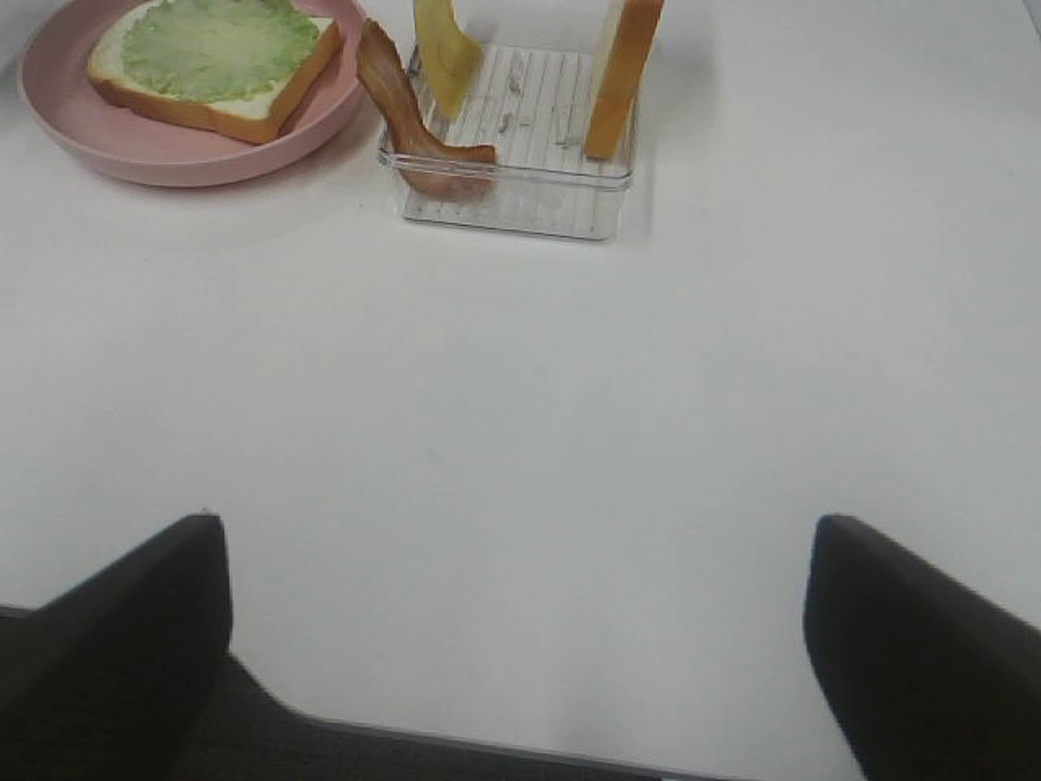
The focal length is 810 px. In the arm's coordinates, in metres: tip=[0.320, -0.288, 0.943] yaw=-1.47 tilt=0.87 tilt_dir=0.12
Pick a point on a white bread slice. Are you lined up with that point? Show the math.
White bread slice: at (254, 121)
Spot straight below the gripper: (519, 720)
Gap right in the picture ~ -0.148 m
Gap up in the picture ~ 0.308 m
Picture right, in the arm's axes = (cos(yaw), sin(yaw)) = (cos(-1.47), sin(-1.47)) = (0.101, -0.995)
Picture up, in the arm's axes = (-sin(yaw), cos(yaw)) = (0.995, 0.101)
Move = gap right * picture right + gap up * picture up = -0.148 * (0.101, -0.995) + 0.308 * (0.995, 0.101) = (0.292, 0.178) m
Goal = tip + move = (0.320, -0.288) + (0.292, 0.178) = (0.612, -0.110) m
Distance to move = sqrt(0.292**2 + 0.178**2) = 0.342 m
Lined up (within 0.02 m)? 0.342 >= 0.02, so no
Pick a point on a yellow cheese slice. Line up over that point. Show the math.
Yellow cheese slice: at (449, 56)
Spot straight below the gripper: (519, 720)
Gap right in the picture ~ -0.042 m
Gap up in the picture ~ 0.371 m
Picture right, in the arm's axes = (cos(yaw), sin(yaw)) = (cos(-1.47), sin(-1.47)) = (0.101, -0.995)
Picture up, in the arm's axes = (-sin(yaw), cos(yaw)) = (0.995, 0.101)
Move = gap right * picture right + gap up * picture up = -0.042 * (0.101, -0.995) + 0.371 * (0.995, 0.101) = (0.365, 0.079) m
Goal = tip + move = (0.320, -0.288) + (0.365, 0.079) = (0.685, -0.209) m
Distance to move = sqrt(0.365**2 + 0.079**2) = 0.373 m
Lined up before moving (within 0.02 m)? 0.373 >= 0.02, so no
